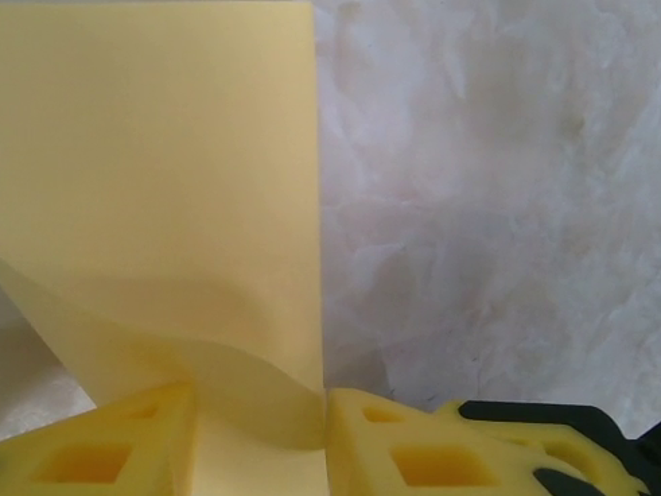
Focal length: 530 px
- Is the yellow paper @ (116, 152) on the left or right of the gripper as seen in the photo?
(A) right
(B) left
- B
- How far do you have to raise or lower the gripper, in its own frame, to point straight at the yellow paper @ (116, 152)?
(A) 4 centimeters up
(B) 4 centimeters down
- A
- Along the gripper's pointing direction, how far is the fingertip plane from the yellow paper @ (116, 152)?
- 2 centimeters.
